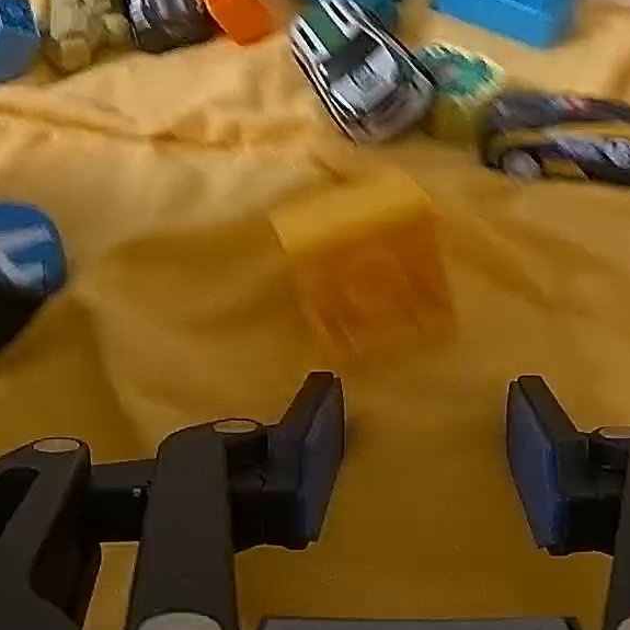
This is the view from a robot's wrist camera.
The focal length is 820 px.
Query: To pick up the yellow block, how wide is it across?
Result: 3.1cm
